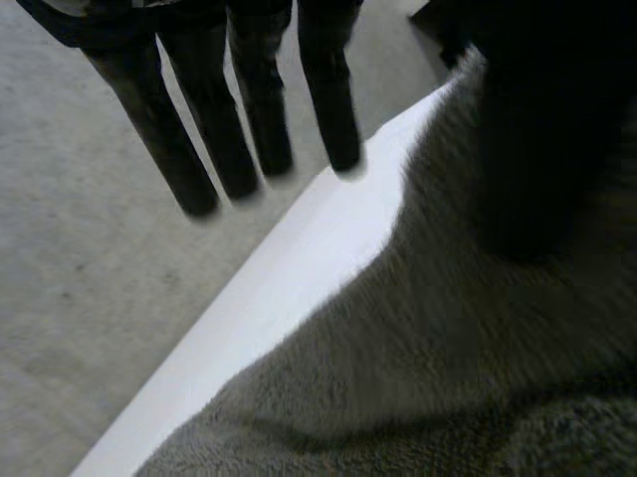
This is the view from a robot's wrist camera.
In three-dimensional space, how far apart are pixel (x=151, y=188) and pixel (x=170, y=202), in m? Just the number.
0.04
If I'm looking through this camera, how far away is pixel (x=14, y=371), in m? Just the number.
0.44
How much deeper does pixel (x=151, y=188) sit in the image than pixel (x=55, y=392), in m? Just the number.
0.15
Tell me: pixel (x=170, y=202) or pixel (x=30, y=451), which is nearer the camera?
pixel (x=30, y=451)
Need the closer of pixel (x=138, y=216) and pixel (x=451, y=58) to the camera.
pixel (x=138, y=216)
Measure how far pixel (x=14, y=371) and pixel (x=138, y=216) are from each other. In m, please. Just the number.
0.25
What's the 3D distance pixel (x=451, y=58) to pixel (x=55, y=392), in m? Just the number.
1.79
